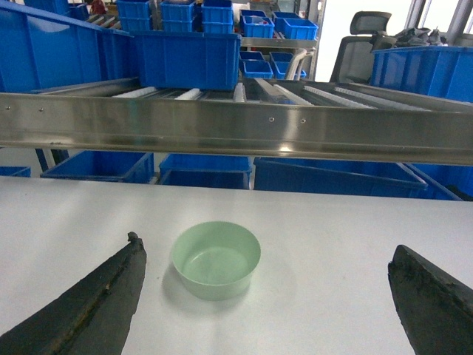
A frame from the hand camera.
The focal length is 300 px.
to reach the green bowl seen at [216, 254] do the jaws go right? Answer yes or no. no
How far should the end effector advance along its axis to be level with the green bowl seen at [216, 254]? 255 mm more.
